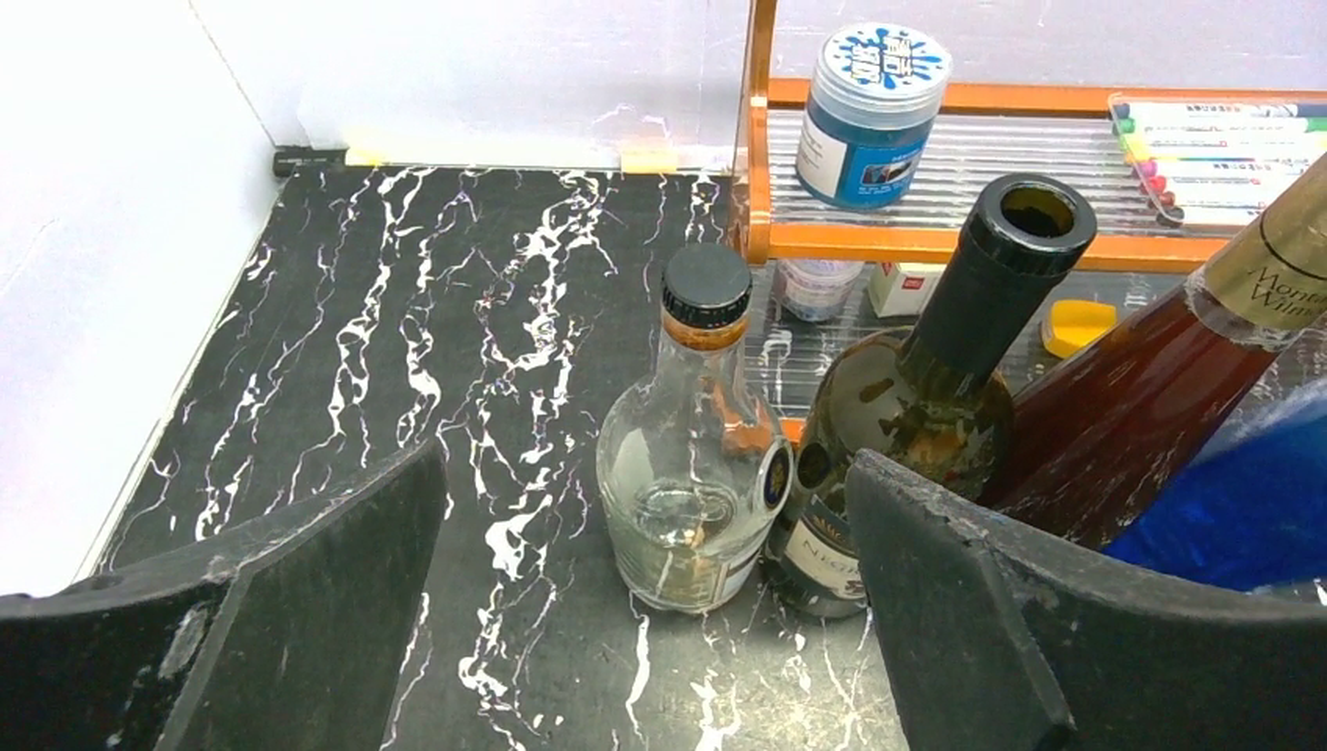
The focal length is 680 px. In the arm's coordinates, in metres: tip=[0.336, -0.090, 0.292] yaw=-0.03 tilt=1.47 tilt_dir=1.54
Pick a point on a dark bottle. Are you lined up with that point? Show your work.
Dark bottle: at (914, 402)
Spot straight below the gripper: (646, 687)
Offset right in the image ≈ 0.093 m
Offset up in the image ≈ 0.056 m
Image right, in the arm's axes = (cos(yaw), sin(yaw)) = (cos(-0.03), sin(-0.03)) = (1.000, -0.030)
Image up, in the arm's axes = (-sin(yaw), cos(yaw)) = (0.030, 1.000)
Move = offset right · image right + offset up · image up = 0.093 · (1.000, -0.030) + 0.056 · (0.030, 1.000) = (0.095, 0.053) m
Target = tip + move = (0.336, -0.090) + (0.095, 0.053) = (0.431, -0.037) m
Distance to move = √(0.095² + 0.053²) = 0.109 m
Lined up (within 0.02 m)? 0.109 ≥ 0.02, so no
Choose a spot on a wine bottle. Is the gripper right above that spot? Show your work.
Wine bottle: at (1121, 413)
Spot straight below the gripper: (646, 687)
Offset right in the image ≈ 0.167 m
Offset up in the image ≈ 0.054 m
Image right, in the arm's axes = (cos(yaw), sin(yaw)) = (cos(-0.03), sin(-0.03)) = (1.000, -0.030)
Image up, in the arm's axes = (-sin(yaw), cos(yaw)) = (0.030, 1.000)
Move = offset right · image right + offset up · image up = 0.167 · (1.000, -0.030) + 0.054 · (0.030, 1.000) = (0.169, 0.049) m
Target = tip + move = (0.336, -0.090) + (0.169, 0.049) = (0.505, -0.041) m
Distance to move = √(0.169² + 0.049²) = 0.176 m
Lined up (within 0.02 m)? 0.176 ≥ 0.02, so no
